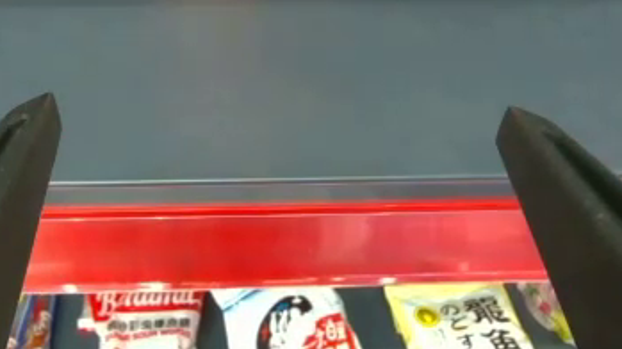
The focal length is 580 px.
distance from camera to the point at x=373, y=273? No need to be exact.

About 0.25 m

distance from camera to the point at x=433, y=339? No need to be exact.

About 0.62 m

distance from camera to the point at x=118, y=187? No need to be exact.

About 0.23 m

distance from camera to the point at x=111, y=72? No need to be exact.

About 0.27 m

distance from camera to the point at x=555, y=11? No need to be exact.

About 0.34 m

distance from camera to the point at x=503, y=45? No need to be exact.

About 0.31 m

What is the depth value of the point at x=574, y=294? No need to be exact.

About 0.11 m

